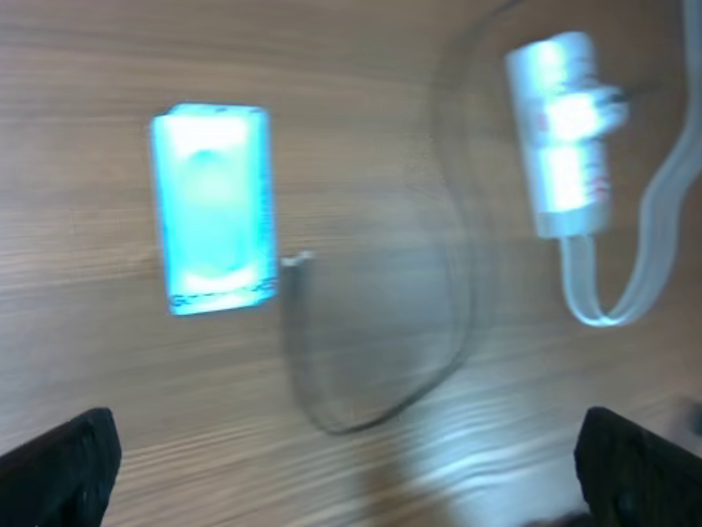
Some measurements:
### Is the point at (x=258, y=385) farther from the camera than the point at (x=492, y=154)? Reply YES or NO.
NO

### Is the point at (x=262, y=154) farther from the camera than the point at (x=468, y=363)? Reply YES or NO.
NO

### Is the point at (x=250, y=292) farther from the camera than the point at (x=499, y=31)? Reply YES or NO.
NO

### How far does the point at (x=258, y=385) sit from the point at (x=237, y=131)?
7.9in

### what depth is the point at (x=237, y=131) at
14.1in

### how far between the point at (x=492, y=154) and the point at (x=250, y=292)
11.3in

